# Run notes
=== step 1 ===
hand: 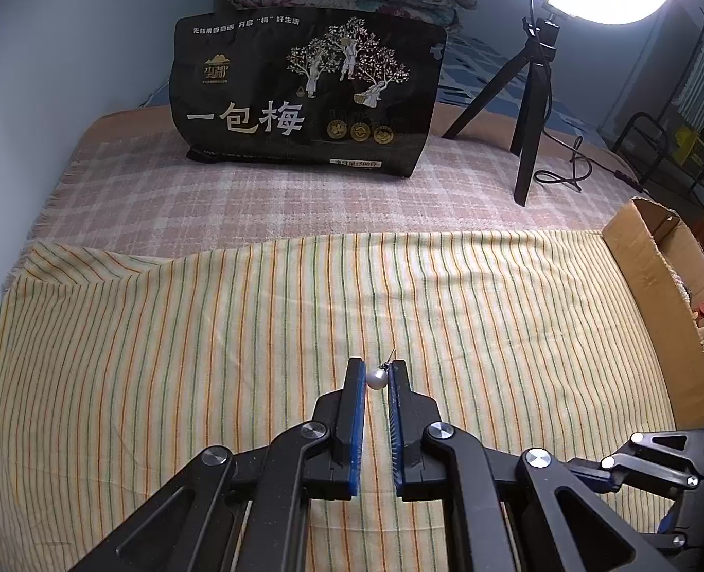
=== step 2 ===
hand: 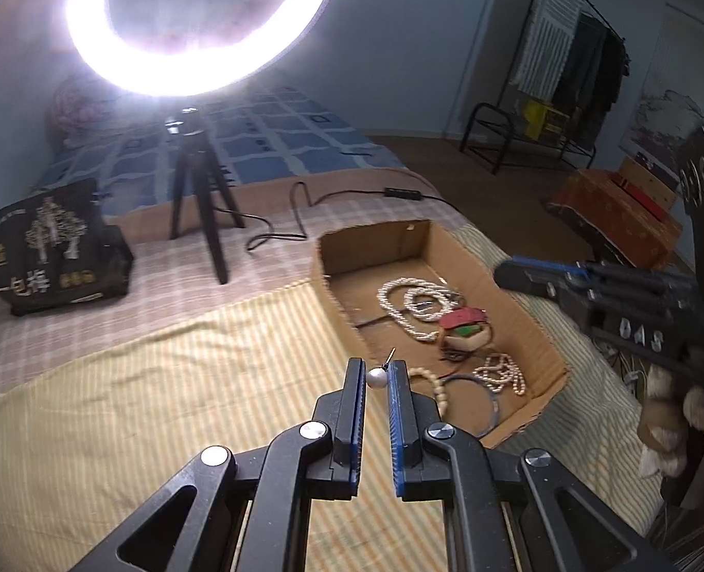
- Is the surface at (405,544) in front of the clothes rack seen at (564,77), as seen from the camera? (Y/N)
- Y
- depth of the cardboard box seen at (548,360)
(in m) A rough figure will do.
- Around 0.27 meters
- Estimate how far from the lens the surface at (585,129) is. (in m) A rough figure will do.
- Around 1.75 meters
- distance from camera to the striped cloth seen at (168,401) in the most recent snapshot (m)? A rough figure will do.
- Around 0.24 meters
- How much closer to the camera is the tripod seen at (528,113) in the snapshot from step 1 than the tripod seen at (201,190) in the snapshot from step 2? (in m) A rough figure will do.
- 0.06 meters
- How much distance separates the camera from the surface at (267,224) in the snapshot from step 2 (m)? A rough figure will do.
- Around 0.45 meters
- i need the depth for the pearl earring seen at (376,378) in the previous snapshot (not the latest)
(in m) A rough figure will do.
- Around 0.12 meters
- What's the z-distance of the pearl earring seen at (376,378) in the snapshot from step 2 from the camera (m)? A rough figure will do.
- Around 0.12 meters
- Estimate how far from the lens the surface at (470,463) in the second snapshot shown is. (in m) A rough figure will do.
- Around 0.06 meters
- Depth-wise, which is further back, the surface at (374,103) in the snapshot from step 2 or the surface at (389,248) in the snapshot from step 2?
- The surface at (374,103) in the snapshot from step 2
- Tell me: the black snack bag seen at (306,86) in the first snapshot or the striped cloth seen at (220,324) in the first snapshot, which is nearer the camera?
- The striped cloth
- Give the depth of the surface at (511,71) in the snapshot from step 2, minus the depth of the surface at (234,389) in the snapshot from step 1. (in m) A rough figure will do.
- 1.20 meters
